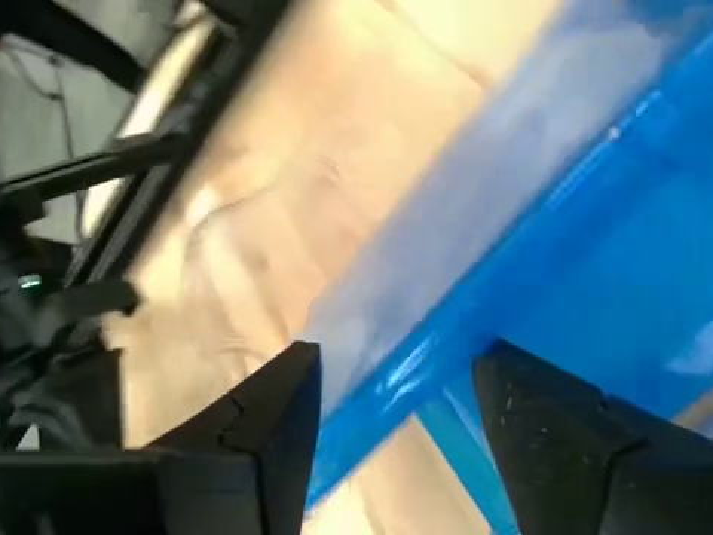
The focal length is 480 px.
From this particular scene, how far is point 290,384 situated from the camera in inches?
3.10

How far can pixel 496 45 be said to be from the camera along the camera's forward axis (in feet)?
0.803

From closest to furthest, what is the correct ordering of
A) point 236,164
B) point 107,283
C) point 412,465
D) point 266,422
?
point 266,422 < point 412,465 < point 107,283 < point 236,164

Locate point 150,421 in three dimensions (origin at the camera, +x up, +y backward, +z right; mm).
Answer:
(-131, -409, -176)

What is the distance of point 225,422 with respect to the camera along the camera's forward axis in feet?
0.213

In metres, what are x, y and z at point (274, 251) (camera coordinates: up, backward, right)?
(0.011, -0.336, -0.057)

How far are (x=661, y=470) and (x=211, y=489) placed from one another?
0.047 metres

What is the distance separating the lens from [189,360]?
386 millimetres

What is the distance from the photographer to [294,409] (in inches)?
2.96

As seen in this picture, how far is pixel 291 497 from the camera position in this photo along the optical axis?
76mm

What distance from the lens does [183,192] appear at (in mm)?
438

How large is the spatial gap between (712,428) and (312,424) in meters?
0.146

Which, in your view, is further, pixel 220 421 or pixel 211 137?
pixel 211 137

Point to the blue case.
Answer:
(588,254)

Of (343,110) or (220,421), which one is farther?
(343,110)

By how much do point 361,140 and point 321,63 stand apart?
0.266ft

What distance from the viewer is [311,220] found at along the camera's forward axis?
12.46 inches

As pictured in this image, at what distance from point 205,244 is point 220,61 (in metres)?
0.150
